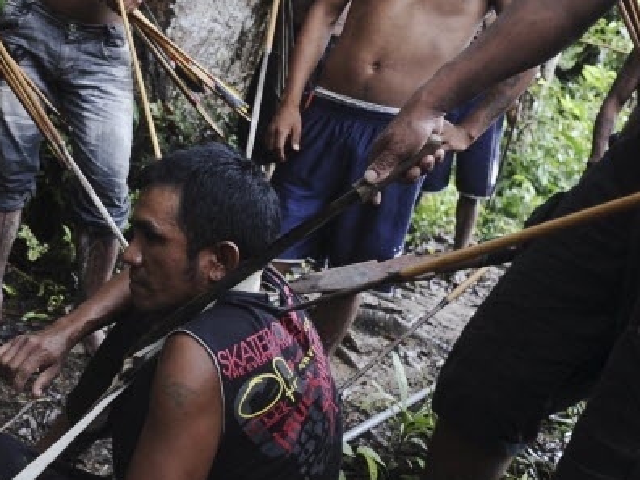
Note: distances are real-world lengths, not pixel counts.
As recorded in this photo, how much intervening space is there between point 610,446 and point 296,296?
79 cm

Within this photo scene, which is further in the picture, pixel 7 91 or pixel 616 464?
pixel 7 91

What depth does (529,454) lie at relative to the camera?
3.96 metres

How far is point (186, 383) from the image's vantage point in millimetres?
2110

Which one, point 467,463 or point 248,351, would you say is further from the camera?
point 467,463

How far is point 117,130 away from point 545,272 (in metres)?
2.03

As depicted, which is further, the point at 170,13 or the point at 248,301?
the point at 170,13

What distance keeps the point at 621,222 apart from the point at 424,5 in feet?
6.38

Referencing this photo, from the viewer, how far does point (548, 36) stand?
2526mm

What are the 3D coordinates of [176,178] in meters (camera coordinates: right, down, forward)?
(-0.29, -0.13, 2.34)

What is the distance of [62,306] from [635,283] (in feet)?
8.46

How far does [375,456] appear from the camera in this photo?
362 cm

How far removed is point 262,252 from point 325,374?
33 cm

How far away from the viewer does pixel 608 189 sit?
94.4 inches

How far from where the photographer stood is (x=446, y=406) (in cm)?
256

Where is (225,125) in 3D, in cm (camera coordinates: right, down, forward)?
(-42, -51, 514)

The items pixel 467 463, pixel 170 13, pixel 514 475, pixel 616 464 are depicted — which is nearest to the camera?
pixel 616 464

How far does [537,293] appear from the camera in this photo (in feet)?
7.97

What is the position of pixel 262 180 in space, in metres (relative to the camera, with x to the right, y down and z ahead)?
(-0.12, -0.13, 2.44)

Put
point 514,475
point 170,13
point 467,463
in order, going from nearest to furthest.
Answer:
point 467,463 < point 514,475 < point 170,13

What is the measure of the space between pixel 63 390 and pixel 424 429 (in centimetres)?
120

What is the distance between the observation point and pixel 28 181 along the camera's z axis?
3.93m

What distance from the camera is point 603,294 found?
7.76ft
